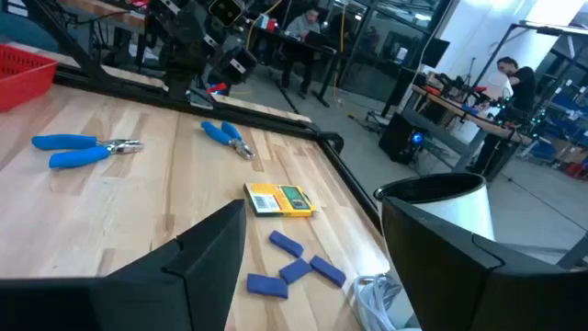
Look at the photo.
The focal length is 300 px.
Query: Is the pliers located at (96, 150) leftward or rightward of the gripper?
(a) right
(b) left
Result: b
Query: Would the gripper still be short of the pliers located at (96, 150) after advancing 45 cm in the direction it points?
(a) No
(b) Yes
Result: a
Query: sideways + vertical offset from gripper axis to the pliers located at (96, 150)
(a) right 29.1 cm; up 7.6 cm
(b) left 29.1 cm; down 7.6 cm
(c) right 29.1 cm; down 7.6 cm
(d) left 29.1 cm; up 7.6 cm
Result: b
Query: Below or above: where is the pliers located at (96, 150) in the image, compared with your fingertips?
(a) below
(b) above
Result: b
